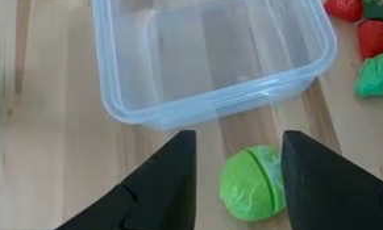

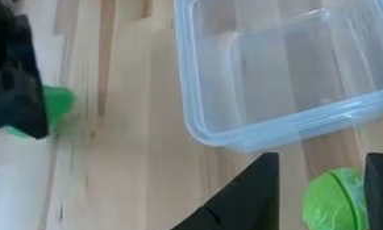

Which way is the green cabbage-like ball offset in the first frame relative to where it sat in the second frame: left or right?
left
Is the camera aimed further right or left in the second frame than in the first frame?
left
